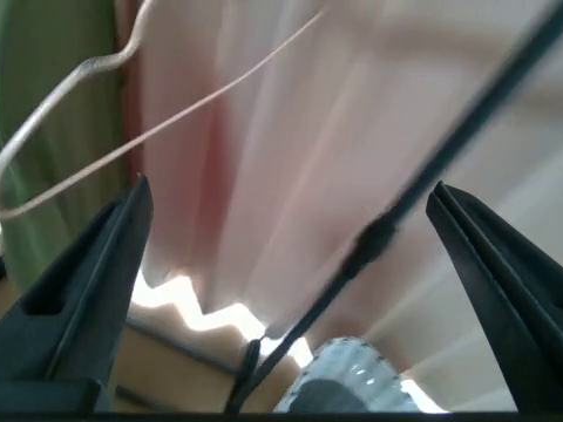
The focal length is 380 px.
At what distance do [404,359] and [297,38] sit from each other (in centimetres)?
88.4

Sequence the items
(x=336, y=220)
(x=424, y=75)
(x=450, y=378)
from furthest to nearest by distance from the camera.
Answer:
(x=450, y=378) → (x=336, y=220) → (x=424, y=75)

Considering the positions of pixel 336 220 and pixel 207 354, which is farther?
pixel 207 354

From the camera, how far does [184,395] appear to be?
3.184 feet

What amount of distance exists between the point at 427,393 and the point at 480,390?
5.95 inches

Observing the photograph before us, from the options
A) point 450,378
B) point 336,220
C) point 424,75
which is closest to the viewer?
point 424,75

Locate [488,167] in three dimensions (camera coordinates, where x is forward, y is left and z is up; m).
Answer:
(0.552, -0.291, 0.062)

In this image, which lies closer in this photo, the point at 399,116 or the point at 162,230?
the point at 399,116

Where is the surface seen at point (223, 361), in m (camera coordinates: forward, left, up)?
(1.051, 0.163, -0.417)

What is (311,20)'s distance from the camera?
0.47 meters

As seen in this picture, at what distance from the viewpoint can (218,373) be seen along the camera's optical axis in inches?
40.32

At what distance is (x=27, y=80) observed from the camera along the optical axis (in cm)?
32.5

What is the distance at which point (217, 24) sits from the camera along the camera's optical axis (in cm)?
51.7

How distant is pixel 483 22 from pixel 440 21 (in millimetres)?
44

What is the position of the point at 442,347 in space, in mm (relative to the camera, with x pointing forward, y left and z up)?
(941, -388, -331)

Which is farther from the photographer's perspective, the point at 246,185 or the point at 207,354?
the point at 207,354

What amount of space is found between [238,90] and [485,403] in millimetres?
1046

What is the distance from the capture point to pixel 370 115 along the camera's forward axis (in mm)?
550

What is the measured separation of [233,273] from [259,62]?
1.993 ft

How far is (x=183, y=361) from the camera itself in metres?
1.01

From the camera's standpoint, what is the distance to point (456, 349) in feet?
3.05

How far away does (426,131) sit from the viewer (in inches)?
21.39

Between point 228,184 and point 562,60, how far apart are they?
54.6cm
